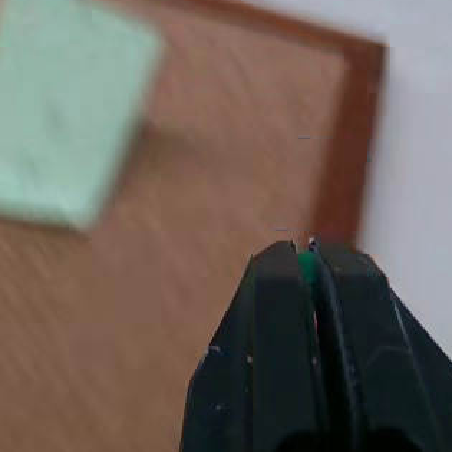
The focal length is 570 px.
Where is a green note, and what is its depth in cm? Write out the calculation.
Pixel: (40, 137)
Endpoints: (3, 214), (91, 0)
Size in the image = √((91 − 3)² + (214 − 0)²) = 231 px
Real size ≈ 6.9 cm
Depth = focal length × real size ÷ size in the image = 570 × 6.9 ÷ 231 = 17.0 cm
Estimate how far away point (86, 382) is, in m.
0.141
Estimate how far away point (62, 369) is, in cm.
14.2
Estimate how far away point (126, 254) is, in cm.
16.8
